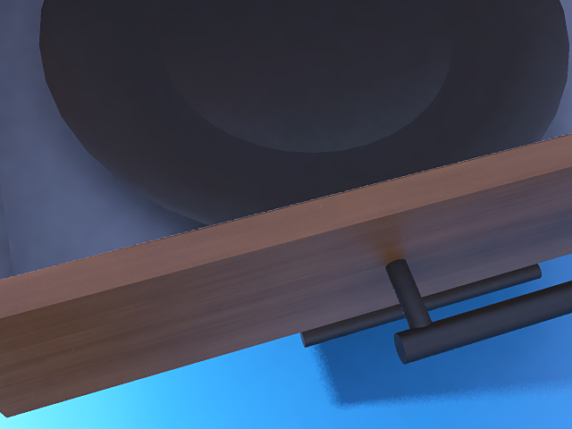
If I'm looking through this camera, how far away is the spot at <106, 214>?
0.326 m
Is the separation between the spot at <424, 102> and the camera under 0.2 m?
no
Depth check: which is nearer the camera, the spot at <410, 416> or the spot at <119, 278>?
the spot at <119, 278>
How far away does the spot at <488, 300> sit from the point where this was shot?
0.668 m
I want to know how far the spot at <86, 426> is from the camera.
0.609 m
